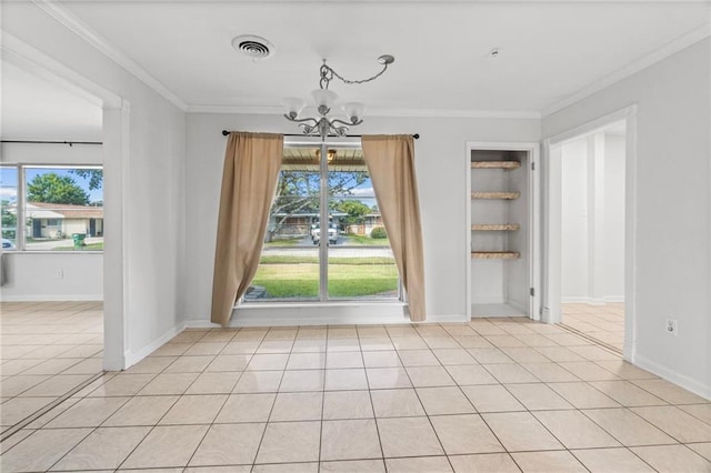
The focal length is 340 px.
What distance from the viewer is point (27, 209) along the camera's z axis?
5.37 meters

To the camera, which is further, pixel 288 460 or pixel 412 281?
pixel 412 281

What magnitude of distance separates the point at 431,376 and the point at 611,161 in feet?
14.9

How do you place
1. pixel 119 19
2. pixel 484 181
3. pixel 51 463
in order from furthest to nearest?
pixel 484 181 > pixel 119 19 > pixel 51 463

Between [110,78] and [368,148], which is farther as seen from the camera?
[368,148]

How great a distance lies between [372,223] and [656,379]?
293cm

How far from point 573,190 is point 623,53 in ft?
8.77

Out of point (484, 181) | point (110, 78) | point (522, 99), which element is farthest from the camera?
point (484, 181)

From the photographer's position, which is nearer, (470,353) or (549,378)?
(549,378)

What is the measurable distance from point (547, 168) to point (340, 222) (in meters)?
2.57

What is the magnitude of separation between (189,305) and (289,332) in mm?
1223

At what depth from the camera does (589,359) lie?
3.06 metres

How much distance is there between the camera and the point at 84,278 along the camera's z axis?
210 inches

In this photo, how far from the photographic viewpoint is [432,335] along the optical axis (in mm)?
3697

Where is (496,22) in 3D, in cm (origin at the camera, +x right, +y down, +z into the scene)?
(95, -144, 232)

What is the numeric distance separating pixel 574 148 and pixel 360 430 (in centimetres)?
504

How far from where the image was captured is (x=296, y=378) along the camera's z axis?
268cm

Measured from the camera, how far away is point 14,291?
17.3 feet

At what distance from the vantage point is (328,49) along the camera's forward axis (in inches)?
105

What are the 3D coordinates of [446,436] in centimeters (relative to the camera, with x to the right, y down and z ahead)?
(51, 113, 193)

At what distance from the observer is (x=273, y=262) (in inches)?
164

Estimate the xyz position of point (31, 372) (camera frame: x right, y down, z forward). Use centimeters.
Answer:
(-265, 111, 281)

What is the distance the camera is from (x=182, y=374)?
2758 mm
